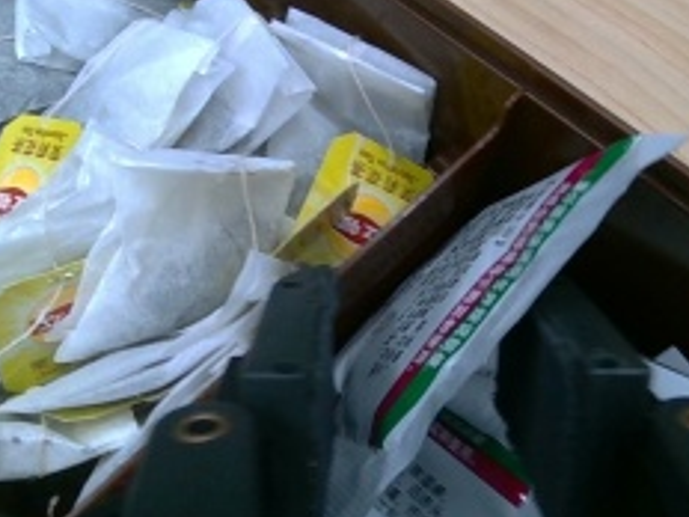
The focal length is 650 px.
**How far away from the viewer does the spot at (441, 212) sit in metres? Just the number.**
0.125

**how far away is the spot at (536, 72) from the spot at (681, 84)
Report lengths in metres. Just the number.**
0.102

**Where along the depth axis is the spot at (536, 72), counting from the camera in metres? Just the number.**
0.117

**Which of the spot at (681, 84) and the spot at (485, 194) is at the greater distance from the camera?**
spot at (681, 84)

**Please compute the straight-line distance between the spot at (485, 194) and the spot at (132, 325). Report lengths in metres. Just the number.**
0.076

